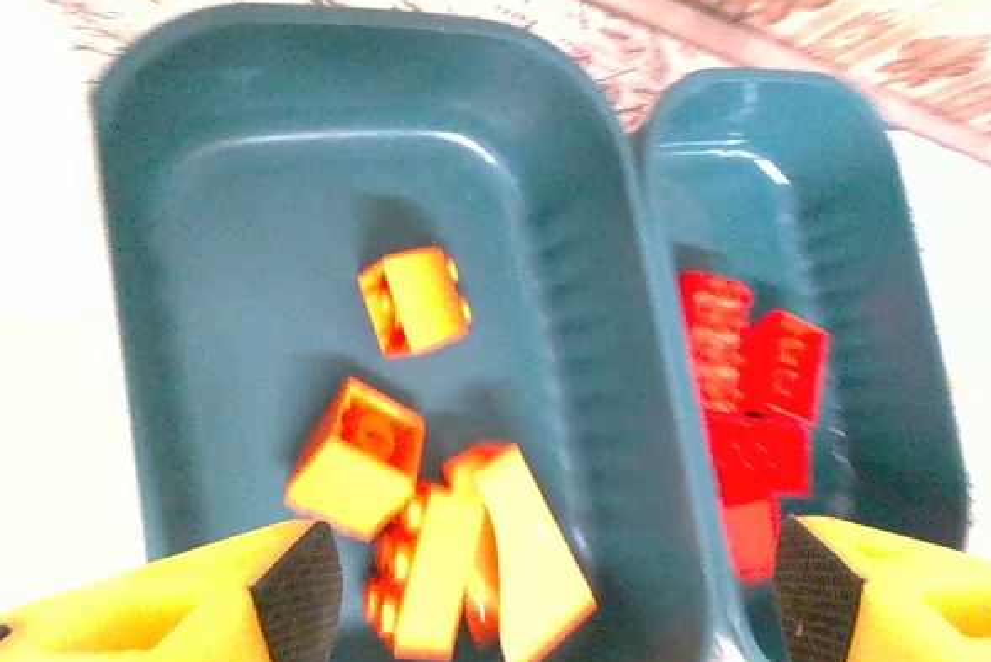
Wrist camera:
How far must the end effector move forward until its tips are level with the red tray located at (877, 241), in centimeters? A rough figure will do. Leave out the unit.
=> 24
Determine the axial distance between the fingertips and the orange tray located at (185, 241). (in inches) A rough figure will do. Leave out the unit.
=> 5
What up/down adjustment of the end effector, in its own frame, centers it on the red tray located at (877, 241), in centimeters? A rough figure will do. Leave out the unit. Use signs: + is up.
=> -4
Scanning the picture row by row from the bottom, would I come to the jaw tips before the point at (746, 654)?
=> no
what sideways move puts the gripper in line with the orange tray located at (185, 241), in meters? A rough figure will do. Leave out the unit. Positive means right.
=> -0.12
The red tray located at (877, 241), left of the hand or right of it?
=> right
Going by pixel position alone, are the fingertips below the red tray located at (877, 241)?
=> yes
